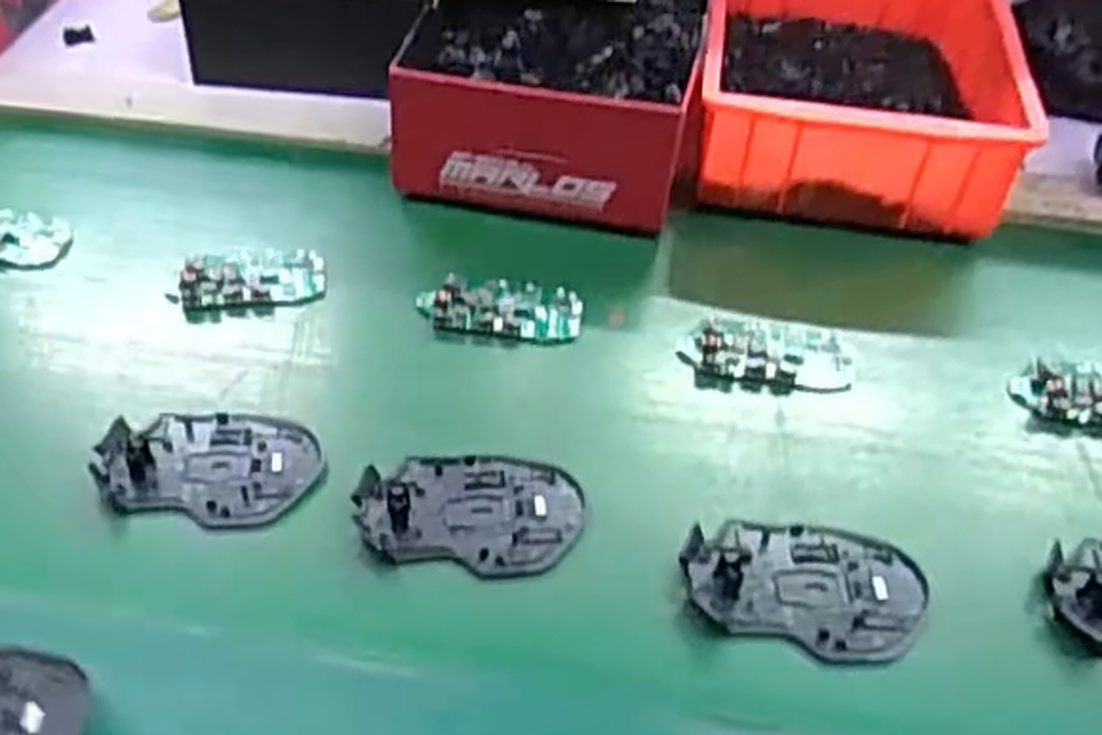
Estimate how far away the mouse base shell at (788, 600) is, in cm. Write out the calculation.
Opposite edges: (678, 553), (922, 622)
Actual size: about 12.4 cm
Size in the image = sqrt((922 - 678)^2 + (622 - 553)^2) = 254 px
Focal length: about 1100 px
Depth = focal length * actual size / size in the image = 1100 * 12.4 / 254 = 53.7 cm
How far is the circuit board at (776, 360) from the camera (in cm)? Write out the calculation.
Opposite edges: (675, 349), (854, 365)
Actual size: about 10.6 cm
Size in the image = sqrt((854 - 675)^2 + (365 - 349)^2) = 180 px
Depth = focal length * actual size / size in the image = 1100 * 10.6 / 180 = 64.8 cm
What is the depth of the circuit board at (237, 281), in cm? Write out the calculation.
Opposite edges: (166, 296), (327, 282)
Actual size: about 10.2 cm
Size in the image = sqrt((327 - 166)^2 + (296 - 282)^2) = 162 px
Depth = focal length * actual size / size in the image = 1100 * 10.2 / 162 = 69.3 cm
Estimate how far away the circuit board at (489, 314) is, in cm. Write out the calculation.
Opposite edges: (417, 298), (582, 321)
Actual size: about 10.2 cm
Size in the image = sqrt((582 - 417)^2 + (321 - 298)^2) = 167 px
Depth = focal length * actual size / size in the image = 1100 * 10.2 / 167 = 67.2 cm
